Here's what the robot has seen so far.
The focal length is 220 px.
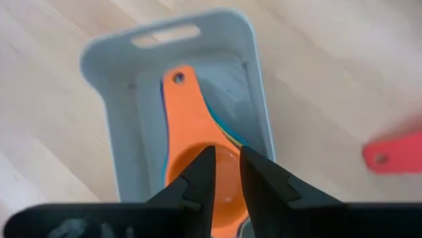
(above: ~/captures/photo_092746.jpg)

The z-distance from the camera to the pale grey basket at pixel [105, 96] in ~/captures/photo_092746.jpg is 19.6 centimeters.
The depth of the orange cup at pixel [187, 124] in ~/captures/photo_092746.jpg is 17.8 centimeters.
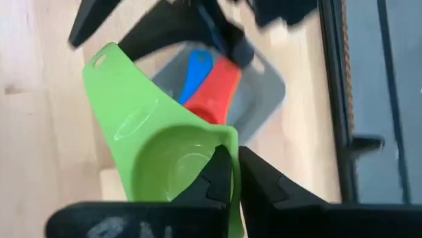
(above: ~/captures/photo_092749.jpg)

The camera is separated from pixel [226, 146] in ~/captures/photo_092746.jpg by 17.1 centimeters.
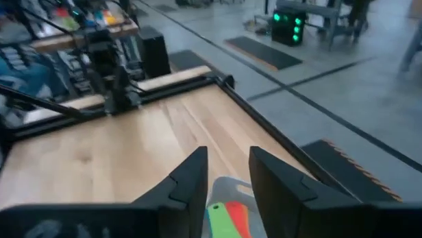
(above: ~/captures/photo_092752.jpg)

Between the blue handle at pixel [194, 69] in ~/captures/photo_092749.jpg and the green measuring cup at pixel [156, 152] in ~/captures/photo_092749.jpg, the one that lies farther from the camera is the blue handle.
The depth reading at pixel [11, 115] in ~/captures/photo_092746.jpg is 28.1 centimeters.
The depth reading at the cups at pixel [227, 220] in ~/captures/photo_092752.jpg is 36.2 centimeters.
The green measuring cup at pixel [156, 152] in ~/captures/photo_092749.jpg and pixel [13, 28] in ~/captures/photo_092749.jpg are 30.2 centimeters apart.
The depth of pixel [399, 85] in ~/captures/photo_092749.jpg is 158.4 centimeters.
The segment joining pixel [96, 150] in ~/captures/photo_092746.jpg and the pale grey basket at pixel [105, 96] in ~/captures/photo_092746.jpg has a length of 9.7 centimeters.
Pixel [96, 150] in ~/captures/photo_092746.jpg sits 26.2 centimeters from the camera.
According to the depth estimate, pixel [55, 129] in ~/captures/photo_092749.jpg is 28.7 centimeters from the camera.
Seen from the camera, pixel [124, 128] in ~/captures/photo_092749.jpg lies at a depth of 11.0 centimeters.
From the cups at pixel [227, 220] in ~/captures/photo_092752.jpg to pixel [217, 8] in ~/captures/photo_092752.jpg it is 555.8 centimeters.
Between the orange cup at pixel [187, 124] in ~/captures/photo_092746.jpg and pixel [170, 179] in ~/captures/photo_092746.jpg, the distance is 4.6 centimeters.
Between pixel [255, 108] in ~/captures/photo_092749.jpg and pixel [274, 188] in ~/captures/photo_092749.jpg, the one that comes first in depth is pixel [274, 188] in ~/captures/photo_092749.jpg.
